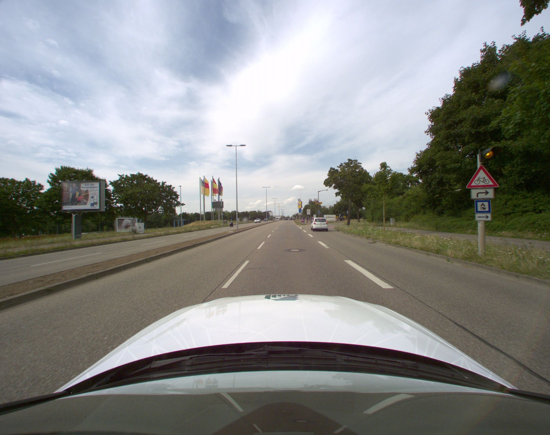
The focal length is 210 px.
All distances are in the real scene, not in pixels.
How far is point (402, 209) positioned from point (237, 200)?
2317 cm

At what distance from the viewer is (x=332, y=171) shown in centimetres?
2687

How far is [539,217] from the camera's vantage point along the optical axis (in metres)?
10.5

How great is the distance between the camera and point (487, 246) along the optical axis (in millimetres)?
6948

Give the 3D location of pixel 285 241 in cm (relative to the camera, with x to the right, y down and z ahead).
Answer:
(47, 164, 1373)

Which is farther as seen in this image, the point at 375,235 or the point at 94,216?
the point at 94,216

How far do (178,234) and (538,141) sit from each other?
1184 inches

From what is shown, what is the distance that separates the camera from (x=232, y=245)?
38.8 ft

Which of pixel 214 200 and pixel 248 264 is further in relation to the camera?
pixel 214 200

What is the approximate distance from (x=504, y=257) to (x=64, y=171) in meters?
59.6

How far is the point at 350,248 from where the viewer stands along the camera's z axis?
397 inches

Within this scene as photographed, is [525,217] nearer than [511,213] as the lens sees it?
Yes

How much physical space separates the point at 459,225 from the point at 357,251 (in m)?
11.5

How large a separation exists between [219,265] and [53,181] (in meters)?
51.7

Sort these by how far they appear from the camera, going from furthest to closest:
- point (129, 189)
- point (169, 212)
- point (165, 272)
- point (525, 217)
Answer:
1. point (169, 212)
2. point (129, 189)
3. point (525, 217)
4. point (165, 272)

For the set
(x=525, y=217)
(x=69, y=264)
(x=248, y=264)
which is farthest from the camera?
(x=525, y=217)

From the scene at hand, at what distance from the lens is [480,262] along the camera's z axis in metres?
6.01

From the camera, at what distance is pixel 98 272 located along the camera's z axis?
18.0 feet

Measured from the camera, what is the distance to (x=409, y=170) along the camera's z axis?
1691 cm

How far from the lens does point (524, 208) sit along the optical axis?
37.4ft

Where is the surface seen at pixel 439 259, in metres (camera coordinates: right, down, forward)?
(5.54, 1.48, 7.08)

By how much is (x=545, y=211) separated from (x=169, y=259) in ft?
59.9

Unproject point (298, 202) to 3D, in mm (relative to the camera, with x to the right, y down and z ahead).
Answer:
(4352, -2977, 45816)
